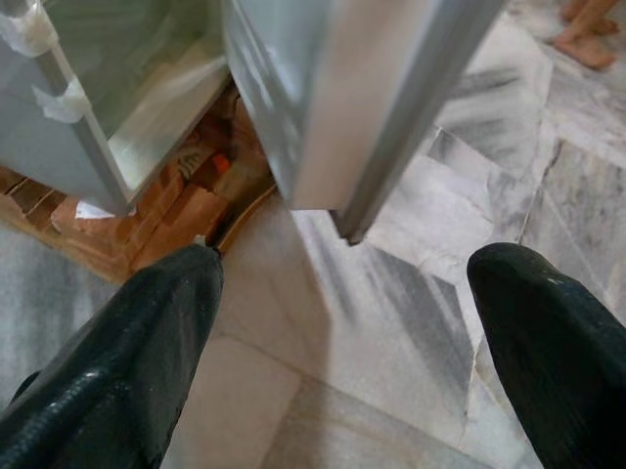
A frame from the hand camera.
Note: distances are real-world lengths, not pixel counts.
Measure how far pixel <497, 411> and pixel <605, 152> are from each other. Around 891 mm.
What depth does the camera see pixel <538, 312> at? Around 73 mm.
Please compare pixel <19, 65> and pixel <497, 411> and say which is nearer to the camera. Pixel <19, 65>.
Check whether the distance from the camera to pixel <605, 152> exceeds 540 mm. Yes or no? Yes.
